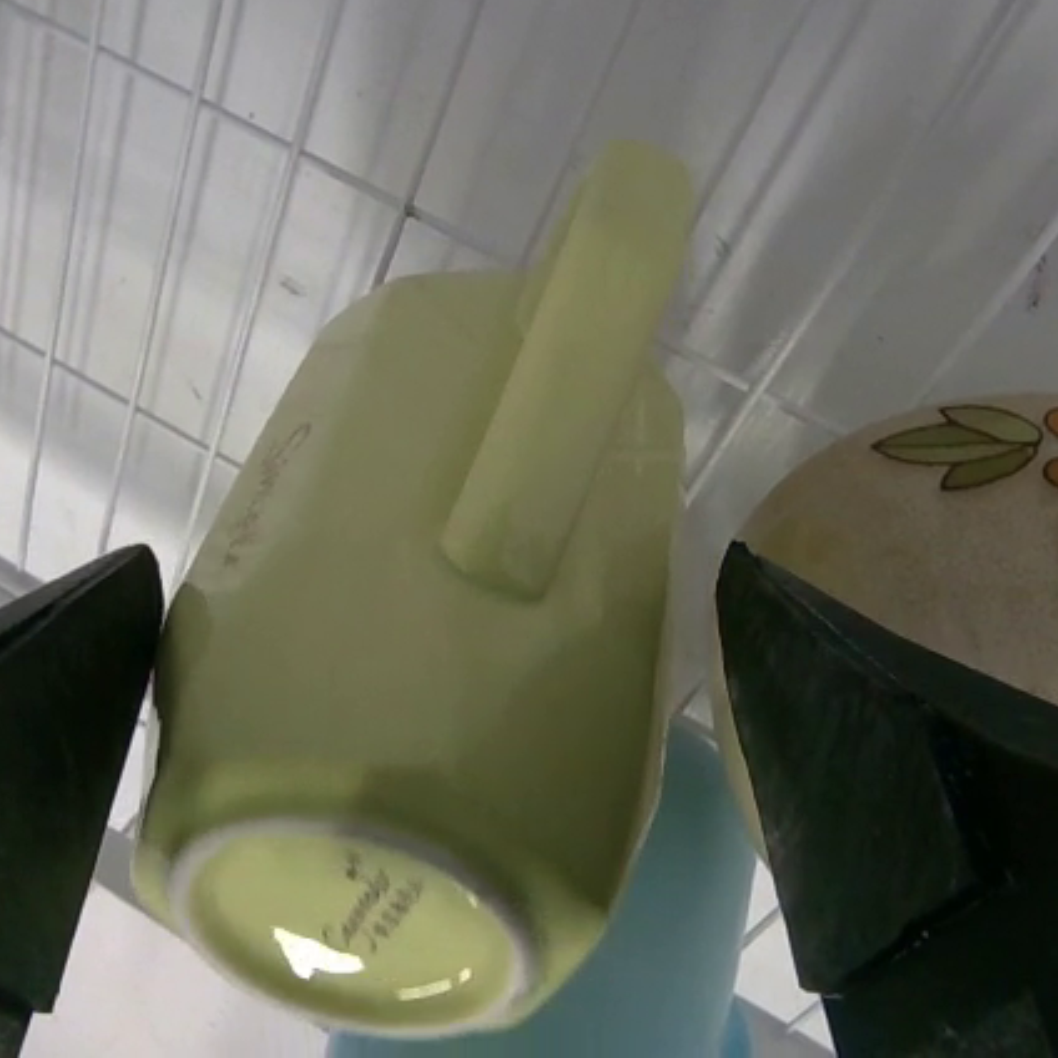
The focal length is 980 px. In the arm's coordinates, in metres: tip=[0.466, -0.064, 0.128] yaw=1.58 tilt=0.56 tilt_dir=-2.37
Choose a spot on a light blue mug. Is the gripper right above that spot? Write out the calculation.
Light blue mug: pixel (687, 912)
Going straight down, the gripper lands at: (434, 575)
Gap right in the image ≈ 0.042 m
Gap up in the image ≈ -0.090 m
Image right, in the arm's axes = (cos(yaw), sin(yaw)) = (cos(1.58), sin(1.58)) = (-0.009, 1.000)
Image up, in the arm's axes = (-sin(yaw), cos(yaw)) = (-1.000, -0.009)
Move = gap right × image right + gap up × image up = 0.042 × (-0.009, 1.000) + (-0.090) × (-1.000, -0.009) = (0.090, 0.043) m
New position = tip + move = (0.466, -0.064) + (0.090, 0.043) = (0.556, -0.021) m
Distance to move = √(0.090² + 0.043²) = 0.100 m
Lined up (within 0.02 m)? 0.100 ≥ 0.02, so no
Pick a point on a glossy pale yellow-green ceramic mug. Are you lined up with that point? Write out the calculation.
Glossy pale yellow-green ceramic mug: pixel (450, 612)
Going straight down, the gripper lands at: (434, 575)
Gap right in the image ≈ 0.015 m
Gap up in the image ≈ 0.016 m (as if seen from straight overhead; perspective puts the point's pixel below the landing spot)
Image right, in the arm's axes = (cos(yaw), sin(yaw)) = (cos(1.58), sin(1.58)) = (-0.009, 1.000)
Image up, in the arm's axes = (-sin(yaw), cos(yaw)) = (-1.000, -0.009)
Move = gap right × image right + gap up × image up = 0.015 × (-0.009, 1.000) + 0.016 × (-1.000, -0.009) = (-0.016, 0.015) m
New position = tip + move = (0.466, -0.064) + (-0.016, 0.015) = (0.450, -0.049) m
Distance to move = √((-0.016)² + 0.015²) = 0.022 m
Lined up (within 0.02 m)? 0.022 ≥ 0.02, so no
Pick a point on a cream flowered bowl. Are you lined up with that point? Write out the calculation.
Cream flowered bowl: pixel (1011, 520)
Going straight down, the gripper lands at: (434, 575)
Gap right in the image ≈ 0.080 m
Gap up in the image ≈ 0.008 m
Image right, in the arm's axes = (cos(yaw), sin(yaw)) = (cos(1.58), sin(1.58)) = (-0.009, 1.000)
Image up, in the arm's axes = (-sin(yaw), cos(yaw)) = (-1.000, -0.009)
Move = gap right × image right + gap up × image up = 0.080 × (-0.009, 1.000) + 0.008 × (-1.000, -0.009) = (-0.009, 0.080) m
New position = tip + move = (0.466, -0.064) + (-0.009, 0.080) = (0.457, 0.016) m
Distance to move = √((-0.009)² + 0.080²) = 0.081 m
Lined up (within 0.02 m)? 0.081 ≥ 0.02, so no
